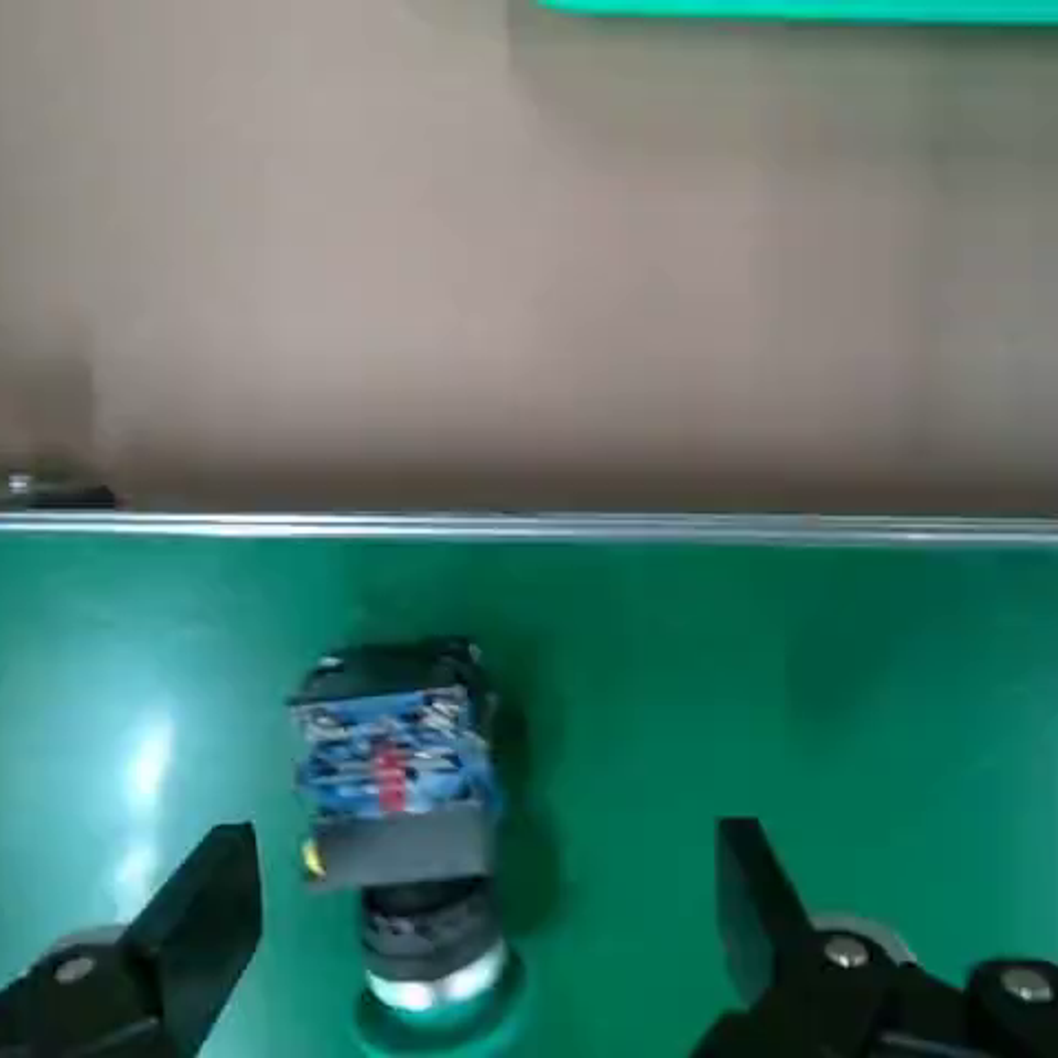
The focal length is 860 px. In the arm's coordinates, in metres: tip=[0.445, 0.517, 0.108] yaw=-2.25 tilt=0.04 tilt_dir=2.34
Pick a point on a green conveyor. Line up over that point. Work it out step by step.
Green conveyor: at (933, 686)
Where the gripper would land: (497, 802)
Offset right in the image ≈ 0.094 m
Offset up in the image ≈ 0.016 m
Image right, in the arm's axes = (cos(yaw), sin(yaw)) = (cos(-2.25), sin(-2.25)) = (-0.628, -0.778)
Image up, in the arm's axes = (-sin(yaw), cos(yaw)) = (0.778, -0.628)
Move = offset right × image right + offset up × image up = 0.094 × (-0.628, -0.778) + 0.016 × (0.778, -0.628) = (-0.047, -0.083) m
New position = tip + move = (0.445, 0.517) + (-0.047, -0.083) = (0.398, 0.434) m
Distance to move = √((-0.047)² + (-0.083)²) = 0.095 m
Already lined up (within 0.02 m)? 0.095 ≥ 0.02, so no
